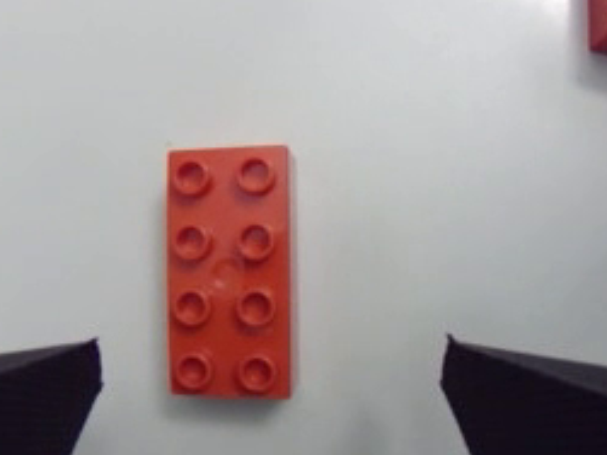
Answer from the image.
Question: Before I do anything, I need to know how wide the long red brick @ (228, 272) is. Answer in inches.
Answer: Roughly 1.2 in

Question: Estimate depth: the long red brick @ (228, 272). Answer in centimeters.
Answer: Roughly 13.3 cm

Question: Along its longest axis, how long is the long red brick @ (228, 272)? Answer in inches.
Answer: Roughly 2.4 in

